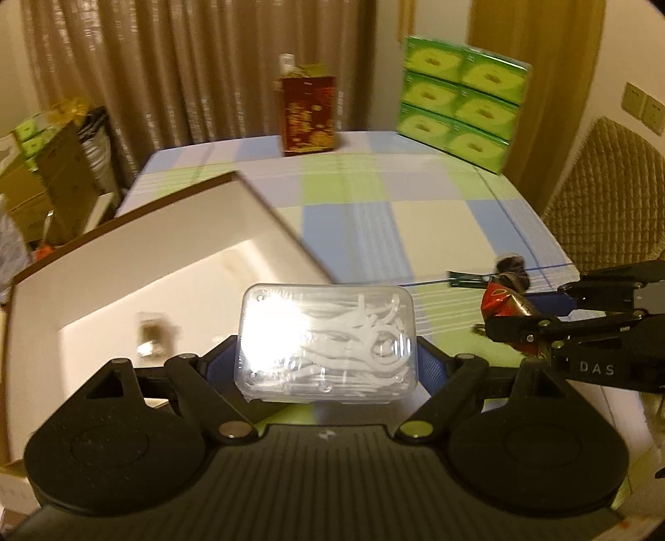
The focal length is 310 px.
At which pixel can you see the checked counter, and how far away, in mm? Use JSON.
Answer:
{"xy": [415, 217], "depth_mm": 475}

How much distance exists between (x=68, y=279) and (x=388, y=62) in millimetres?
1274

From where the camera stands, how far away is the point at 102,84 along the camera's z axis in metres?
1.039

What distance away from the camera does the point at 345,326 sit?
12.8cm

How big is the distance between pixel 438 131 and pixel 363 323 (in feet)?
2.031

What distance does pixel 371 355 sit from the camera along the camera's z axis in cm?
12.1

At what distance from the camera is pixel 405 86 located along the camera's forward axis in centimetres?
59.3

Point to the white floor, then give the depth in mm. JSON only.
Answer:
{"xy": [104, 341], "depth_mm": 311}

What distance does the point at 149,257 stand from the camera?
35.1 centimetres

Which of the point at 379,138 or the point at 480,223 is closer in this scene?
the point at 480,223

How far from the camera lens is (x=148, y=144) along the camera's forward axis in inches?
52.88

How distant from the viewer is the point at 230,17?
0.987m

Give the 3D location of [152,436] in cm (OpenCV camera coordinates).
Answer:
(-3.7, 3.7, 5.1)

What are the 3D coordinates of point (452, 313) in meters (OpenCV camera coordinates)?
(0.153, 0.060, 0.353)

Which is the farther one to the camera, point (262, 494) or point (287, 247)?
point (287, 247)

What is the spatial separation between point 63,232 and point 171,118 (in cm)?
75.3

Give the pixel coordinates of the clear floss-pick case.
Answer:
(326, 341)

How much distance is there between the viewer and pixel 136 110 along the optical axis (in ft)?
3.969

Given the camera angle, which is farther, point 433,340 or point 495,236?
point 495,236

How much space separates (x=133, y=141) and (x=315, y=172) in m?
1.344
